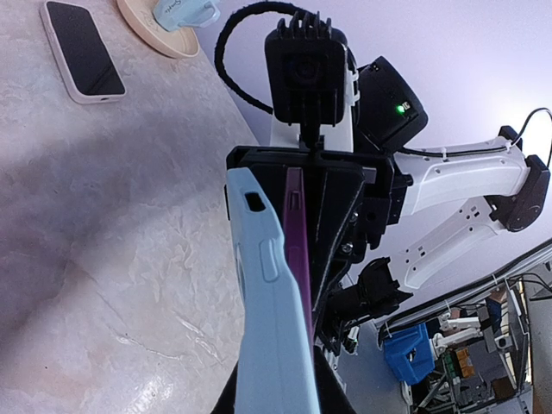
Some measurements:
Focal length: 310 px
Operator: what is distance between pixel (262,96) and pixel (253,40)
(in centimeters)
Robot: 14 cm
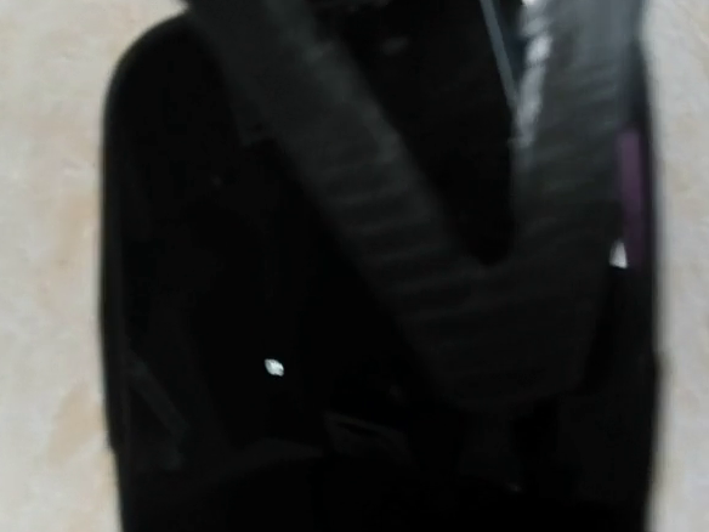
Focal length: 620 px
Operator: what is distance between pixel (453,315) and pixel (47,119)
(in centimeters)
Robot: 21 cm
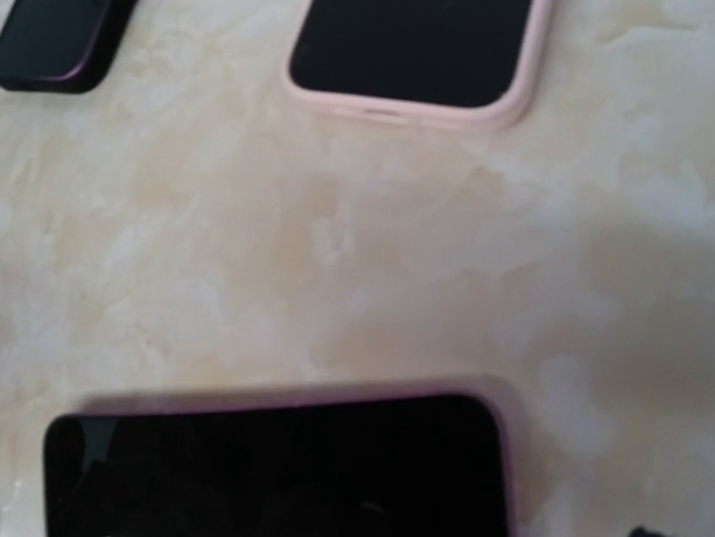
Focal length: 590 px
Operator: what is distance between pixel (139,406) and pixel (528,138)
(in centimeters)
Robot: 14 cm
